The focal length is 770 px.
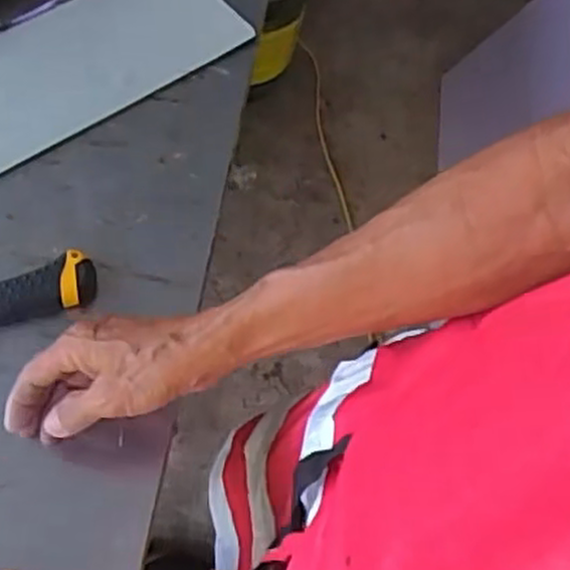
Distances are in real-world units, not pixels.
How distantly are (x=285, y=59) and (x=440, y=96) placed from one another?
0.374m

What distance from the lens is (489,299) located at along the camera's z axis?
1.417ft

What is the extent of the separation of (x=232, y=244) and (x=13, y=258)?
96.6cm

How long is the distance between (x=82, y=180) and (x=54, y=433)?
0.233 m

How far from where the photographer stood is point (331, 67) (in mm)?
1744

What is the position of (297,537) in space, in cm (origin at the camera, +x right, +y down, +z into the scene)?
(0.6, 15.0, 46.4)

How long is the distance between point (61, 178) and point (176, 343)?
246 mm

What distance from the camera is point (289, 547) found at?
477 mm

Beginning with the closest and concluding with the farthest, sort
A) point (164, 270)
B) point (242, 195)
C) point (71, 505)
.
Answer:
1. point (71, 505)
2. point (164, 270)
3. point (242, 195)

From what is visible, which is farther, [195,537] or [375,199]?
[375,199]

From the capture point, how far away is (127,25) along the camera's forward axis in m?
0.732

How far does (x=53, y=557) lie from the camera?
19.69 inches

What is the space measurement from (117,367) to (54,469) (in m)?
0.113

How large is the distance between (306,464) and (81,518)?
166 millimetres

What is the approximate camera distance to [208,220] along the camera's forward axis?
0.647 metres

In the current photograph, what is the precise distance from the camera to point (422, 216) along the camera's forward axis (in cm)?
42.5

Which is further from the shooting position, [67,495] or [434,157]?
[434,157]

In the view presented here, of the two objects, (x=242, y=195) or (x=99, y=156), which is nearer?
(x=99, y=156)

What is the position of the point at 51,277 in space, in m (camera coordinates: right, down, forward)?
(-0.176, -0.005, 0.570)

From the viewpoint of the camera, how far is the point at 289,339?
1.516 feet

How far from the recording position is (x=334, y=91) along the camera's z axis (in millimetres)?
1724

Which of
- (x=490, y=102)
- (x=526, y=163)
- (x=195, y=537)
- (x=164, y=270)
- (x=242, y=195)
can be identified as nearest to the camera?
(x=526, y=163)

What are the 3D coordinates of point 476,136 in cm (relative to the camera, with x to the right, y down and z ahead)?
(43.1, -33.9, 182.1)
